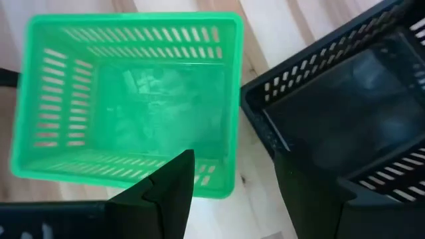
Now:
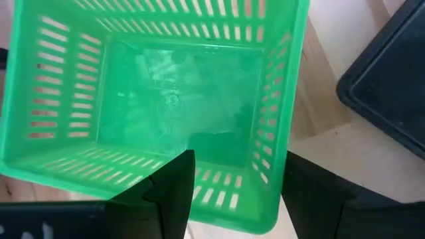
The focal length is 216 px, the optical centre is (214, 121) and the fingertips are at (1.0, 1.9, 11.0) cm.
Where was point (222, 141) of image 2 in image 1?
[198, 140]
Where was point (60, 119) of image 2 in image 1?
[60, 130]
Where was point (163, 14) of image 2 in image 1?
[142, 42]
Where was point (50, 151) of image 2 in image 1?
[53, 157]
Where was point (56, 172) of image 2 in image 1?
[61, 171]
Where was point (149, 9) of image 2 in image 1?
[131, 39]
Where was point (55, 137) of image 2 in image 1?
[57, 145]
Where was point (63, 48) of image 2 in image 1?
[62, 72]
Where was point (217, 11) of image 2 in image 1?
[183, 38]
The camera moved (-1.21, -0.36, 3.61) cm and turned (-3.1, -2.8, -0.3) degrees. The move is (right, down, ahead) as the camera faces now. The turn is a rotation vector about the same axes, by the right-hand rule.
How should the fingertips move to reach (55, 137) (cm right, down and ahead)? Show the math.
Match in image 1: (57, 145)
Lens distortion: small
With the camera's turn undone = (57, 145) rotated by (3.1, 2.8, 0.3) degrees = (73, 132)
Disparity in x = 73 - 55 = 18 px
Pixels from centre = 73 - 214 = -141 px
Depth = (focal length * move right - pixels from centre * move ahead) / disparity = (216 * (-1.21) - (-141) * 3.61) / 18 = (-261.36 - (-509.01)) / 18 = 247.65 / 18 = 13.8 cm
Right of the camera = (x - centre x) * depth / focal length = (55 - 214) * 13.8 / 216 = -10.2 cm
Down from the camera = (y - centre y) * depth / focal length = (137 - 121) * 13.8 / 216 = 1.0 cm
From the fingertips = (right, down, depth) - fingertips = (-10.2, 1.0, 13.8) - (1.0, 1.9, 11.0) = (-11.2, -0.9, 2.8) cm
Would closing now pinch that exact spot? no
